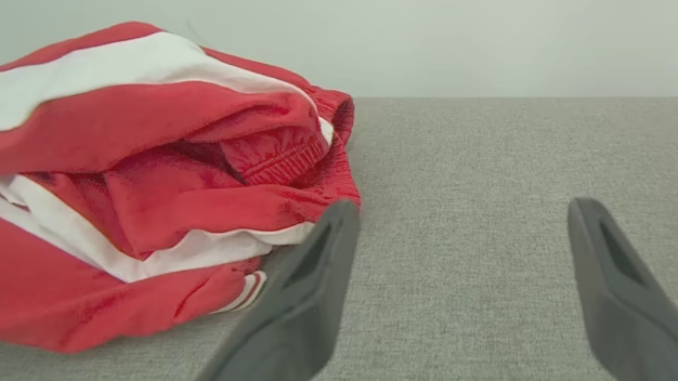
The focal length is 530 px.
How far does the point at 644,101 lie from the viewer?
39.1 centimetres

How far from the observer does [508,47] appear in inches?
22.46

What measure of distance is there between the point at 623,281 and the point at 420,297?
0.171 meters

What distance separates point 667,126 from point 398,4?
32.8 cm

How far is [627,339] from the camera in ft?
0.246

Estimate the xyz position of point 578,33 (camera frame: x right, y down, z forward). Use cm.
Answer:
(26.4, -17.6, 54.6)

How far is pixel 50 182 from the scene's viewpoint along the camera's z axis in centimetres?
27.3

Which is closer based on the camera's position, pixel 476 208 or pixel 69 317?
pixel 69 317

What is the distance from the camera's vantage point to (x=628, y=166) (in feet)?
0.998

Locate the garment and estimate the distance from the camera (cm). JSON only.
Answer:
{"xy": [65, 187], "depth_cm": 27.0}

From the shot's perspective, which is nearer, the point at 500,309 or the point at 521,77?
the point at 500,309

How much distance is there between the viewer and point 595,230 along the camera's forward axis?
0.298 feet

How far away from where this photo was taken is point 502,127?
0.376 metres

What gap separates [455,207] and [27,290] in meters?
0.201

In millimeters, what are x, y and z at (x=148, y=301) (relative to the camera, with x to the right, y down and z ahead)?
(-79, 47, 250)

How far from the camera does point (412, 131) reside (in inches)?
15.33

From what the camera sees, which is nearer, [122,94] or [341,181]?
[122,94]

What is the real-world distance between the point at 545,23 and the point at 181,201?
451 mm
